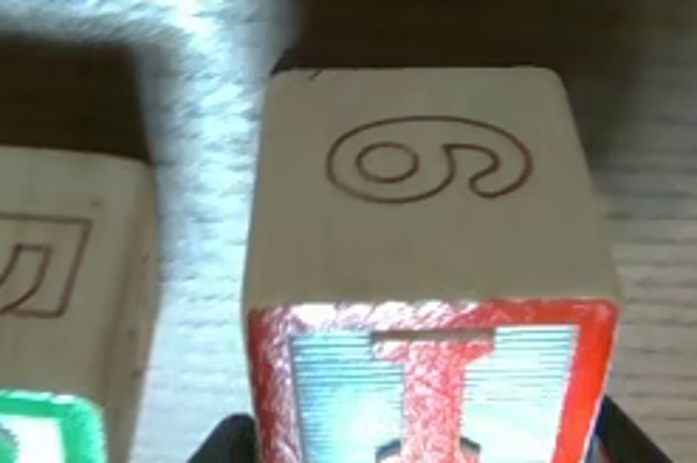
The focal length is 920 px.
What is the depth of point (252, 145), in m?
0.099
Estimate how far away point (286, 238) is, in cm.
7.8
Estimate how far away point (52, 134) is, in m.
0.097
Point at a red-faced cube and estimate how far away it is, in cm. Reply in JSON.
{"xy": [433, 275], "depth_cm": 7.5}
